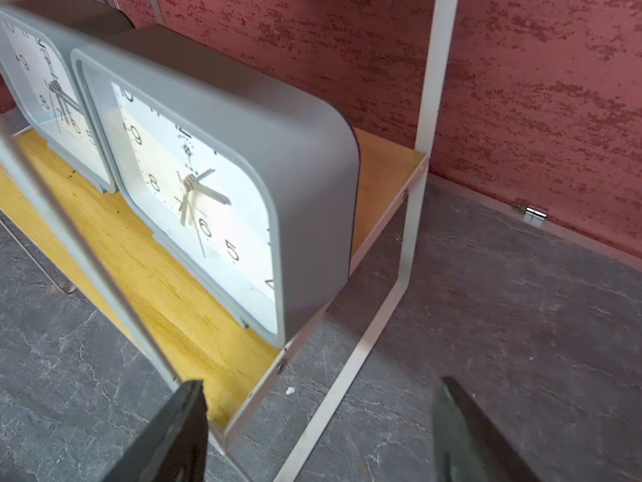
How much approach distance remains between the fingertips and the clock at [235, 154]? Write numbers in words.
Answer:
Five centimetres.
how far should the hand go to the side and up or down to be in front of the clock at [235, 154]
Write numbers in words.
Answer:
Three centimetres left, then four centimetres up.
